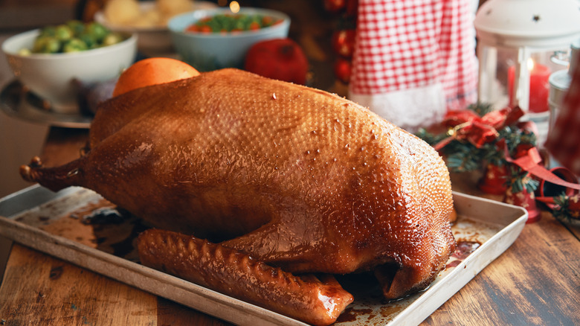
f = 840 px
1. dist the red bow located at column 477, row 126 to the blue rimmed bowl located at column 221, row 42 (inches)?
21.2
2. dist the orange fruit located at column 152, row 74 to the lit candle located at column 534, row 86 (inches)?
21.8
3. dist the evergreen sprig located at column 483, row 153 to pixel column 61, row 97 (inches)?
28.4
